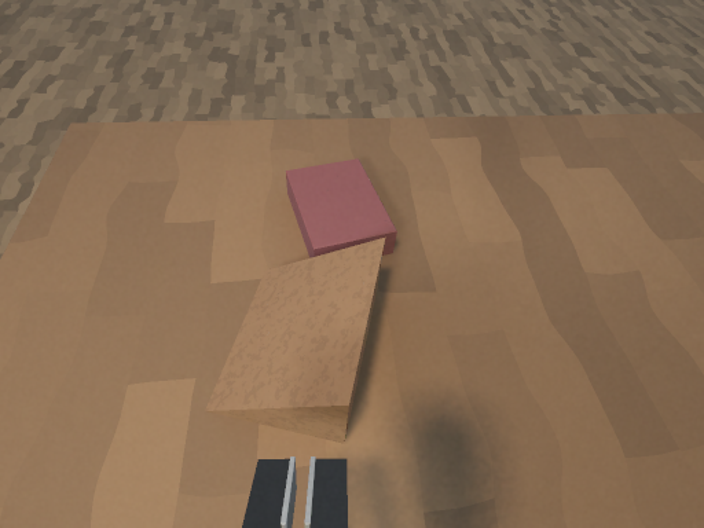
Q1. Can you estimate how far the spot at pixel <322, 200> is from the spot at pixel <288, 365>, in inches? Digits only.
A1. 4.8

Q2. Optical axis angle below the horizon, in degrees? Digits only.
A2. 51

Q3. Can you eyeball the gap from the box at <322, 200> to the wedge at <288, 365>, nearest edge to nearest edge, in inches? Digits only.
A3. 0.3

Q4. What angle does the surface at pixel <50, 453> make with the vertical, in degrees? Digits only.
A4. 90

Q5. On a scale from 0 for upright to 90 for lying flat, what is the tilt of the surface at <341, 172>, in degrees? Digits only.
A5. 90

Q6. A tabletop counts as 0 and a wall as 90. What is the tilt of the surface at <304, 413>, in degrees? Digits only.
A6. 89

